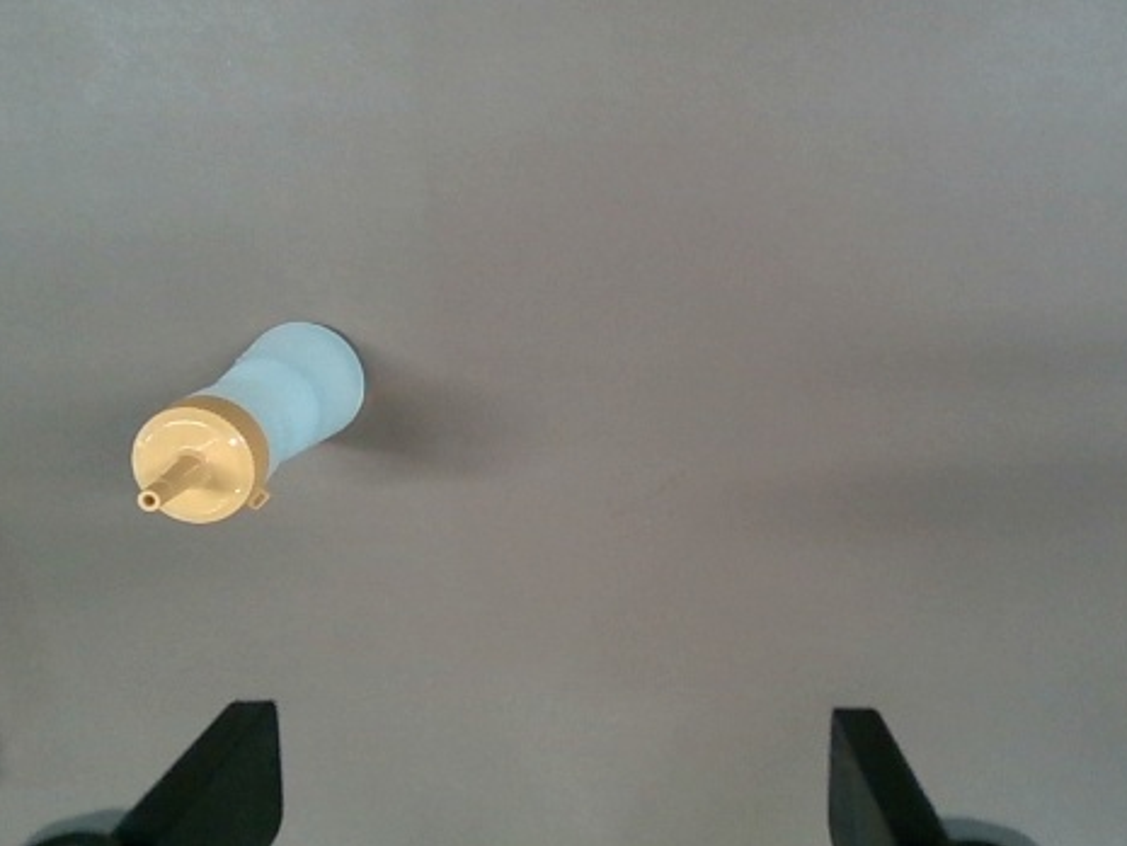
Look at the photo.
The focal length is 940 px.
Prompt: Give me the width of the orange cap at pixel (199, 456), please. [cm]
Response: 5.5

